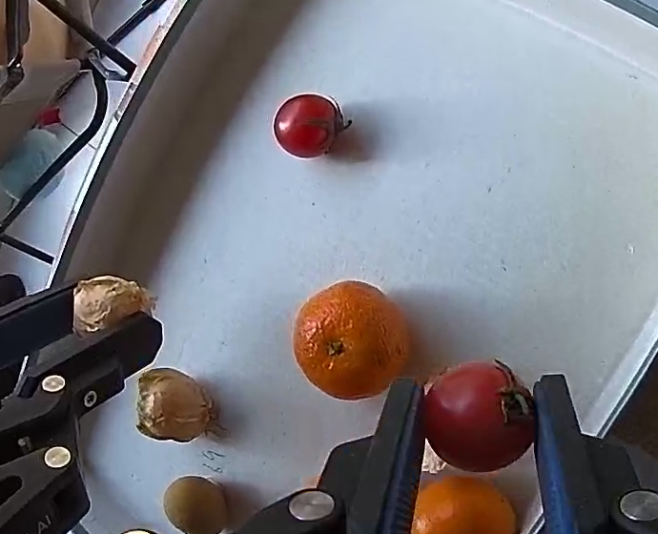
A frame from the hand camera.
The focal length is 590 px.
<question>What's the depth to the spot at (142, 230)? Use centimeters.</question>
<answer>about 25.5 centimeters</answer>
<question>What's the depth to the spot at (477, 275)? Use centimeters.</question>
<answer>about 19.1 centimeters</answer>
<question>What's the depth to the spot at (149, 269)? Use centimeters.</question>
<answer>about 25.2 centimeters</answer>
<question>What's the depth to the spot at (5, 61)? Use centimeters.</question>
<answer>about 56.6 centimeters</answer>
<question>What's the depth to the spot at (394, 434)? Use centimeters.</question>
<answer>about 9.5 centimeters</answer>
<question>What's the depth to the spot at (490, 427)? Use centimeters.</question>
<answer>about 10.2 centimeters</answer>
